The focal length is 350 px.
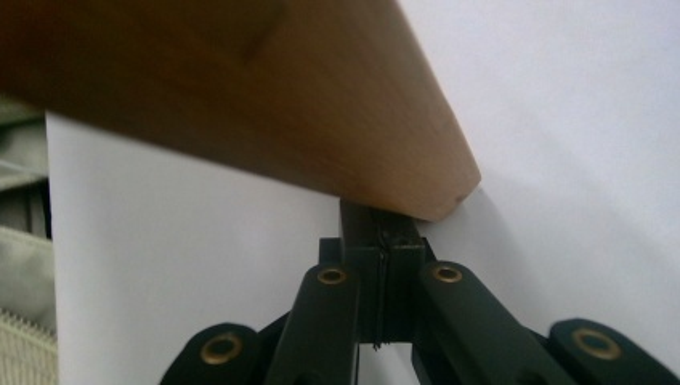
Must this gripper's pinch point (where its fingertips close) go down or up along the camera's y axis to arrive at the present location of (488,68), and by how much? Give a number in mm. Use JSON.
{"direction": "up", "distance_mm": 59}

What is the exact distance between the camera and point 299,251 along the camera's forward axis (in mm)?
123

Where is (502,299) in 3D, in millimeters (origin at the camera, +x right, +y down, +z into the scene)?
(51, 33, 108)

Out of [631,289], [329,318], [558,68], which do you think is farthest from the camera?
[558,68]

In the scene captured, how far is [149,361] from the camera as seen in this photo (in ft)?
0.372

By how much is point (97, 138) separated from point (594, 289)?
0.201m

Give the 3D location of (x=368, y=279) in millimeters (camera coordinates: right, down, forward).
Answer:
(6, 19, 75)

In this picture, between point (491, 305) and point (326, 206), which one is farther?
point (326, 206)

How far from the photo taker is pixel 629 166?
0.121m

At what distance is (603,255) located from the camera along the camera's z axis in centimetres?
11.0

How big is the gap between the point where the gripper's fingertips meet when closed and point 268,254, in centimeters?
3.9

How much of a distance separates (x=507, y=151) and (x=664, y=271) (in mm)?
59

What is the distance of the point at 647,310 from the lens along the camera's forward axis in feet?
0.336

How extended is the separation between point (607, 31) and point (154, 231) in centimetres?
20.2

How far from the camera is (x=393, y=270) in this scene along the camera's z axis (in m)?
0.075

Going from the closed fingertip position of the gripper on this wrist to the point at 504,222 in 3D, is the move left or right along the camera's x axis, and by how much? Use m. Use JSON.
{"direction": "right", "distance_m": 0.047}

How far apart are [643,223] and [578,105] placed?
49mm

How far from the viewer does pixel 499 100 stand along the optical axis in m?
0.139

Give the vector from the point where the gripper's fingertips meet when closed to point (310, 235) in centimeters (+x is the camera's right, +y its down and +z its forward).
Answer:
(-1.9, 0.9, 1.3)

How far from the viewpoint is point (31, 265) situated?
6.37 inches

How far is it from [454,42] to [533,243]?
93 mm

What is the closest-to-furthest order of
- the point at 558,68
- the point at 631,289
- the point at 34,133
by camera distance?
1. the point at 631,289
2. the point at 558,68
3. the point at 34,133

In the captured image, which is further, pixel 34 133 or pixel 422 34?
pixel 34 133

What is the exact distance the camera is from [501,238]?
0.116 meters

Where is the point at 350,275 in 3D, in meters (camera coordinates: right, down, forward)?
(0.002, 0.017, 0.070)

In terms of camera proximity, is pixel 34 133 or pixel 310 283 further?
pixel 34 133

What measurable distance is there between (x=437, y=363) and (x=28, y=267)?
190mm
